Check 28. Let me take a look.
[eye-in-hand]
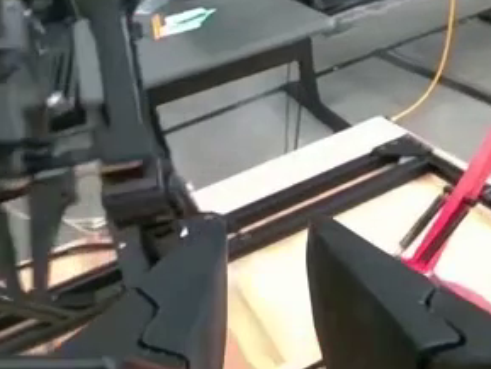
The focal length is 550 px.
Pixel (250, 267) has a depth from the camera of 68.6 centimeters.
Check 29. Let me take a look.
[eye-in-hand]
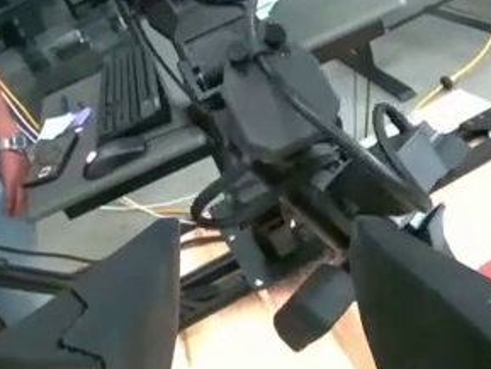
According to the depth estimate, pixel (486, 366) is 6.4 centimeters from the camera.
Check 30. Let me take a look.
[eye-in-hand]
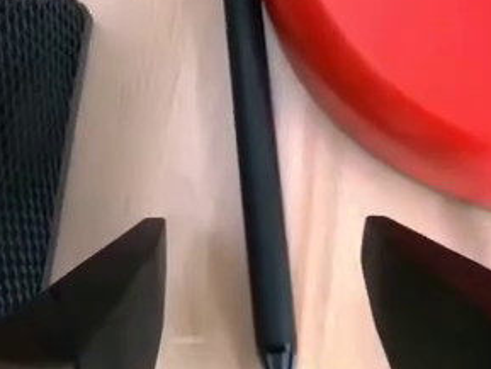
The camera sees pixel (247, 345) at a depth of 13.5 centimeters.
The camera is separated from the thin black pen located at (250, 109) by 13.4 centimeters.
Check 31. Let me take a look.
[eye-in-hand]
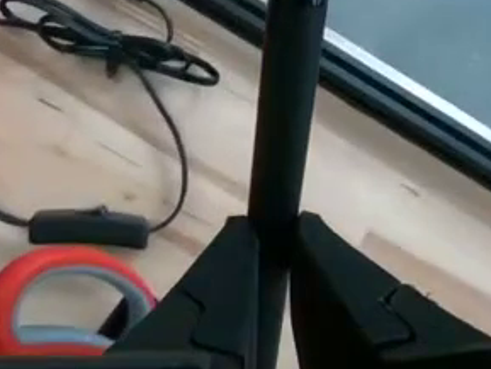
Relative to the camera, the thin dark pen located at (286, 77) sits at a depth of 9.6 centimeters.
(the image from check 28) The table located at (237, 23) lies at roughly 107.5 centimeters from the camera.
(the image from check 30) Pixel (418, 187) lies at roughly 13.6 centimeters from the camera.
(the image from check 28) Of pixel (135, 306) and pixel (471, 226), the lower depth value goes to pixel (135, 306).
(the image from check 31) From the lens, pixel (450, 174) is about 37.2 centimeters away.
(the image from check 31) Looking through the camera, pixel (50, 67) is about 32.3 centimeters away.
